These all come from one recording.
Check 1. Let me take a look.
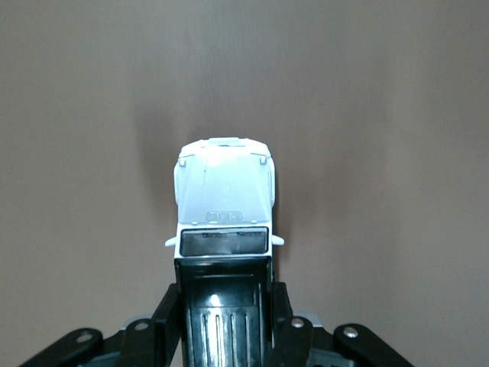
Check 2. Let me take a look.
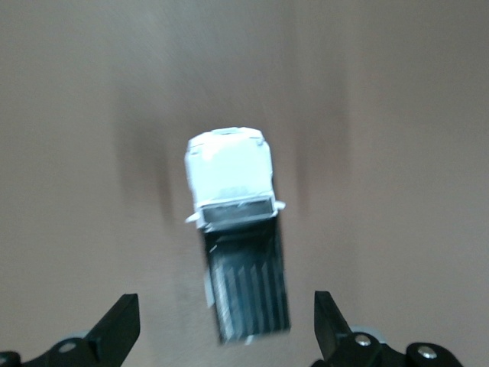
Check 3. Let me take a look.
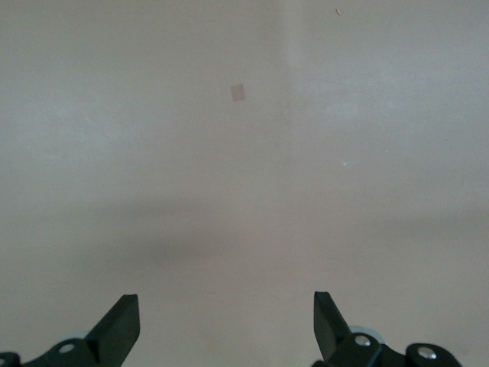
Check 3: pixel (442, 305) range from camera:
612 millimeters
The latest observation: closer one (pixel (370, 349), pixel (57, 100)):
pixel (370, 349)
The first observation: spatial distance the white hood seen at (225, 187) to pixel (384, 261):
111 millimeters
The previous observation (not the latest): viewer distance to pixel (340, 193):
211 millimeters
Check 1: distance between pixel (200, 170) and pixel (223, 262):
45 millimeters
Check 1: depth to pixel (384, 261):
180 millimeters
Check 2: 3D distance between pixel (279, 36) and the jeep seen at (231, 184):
107 millimeters
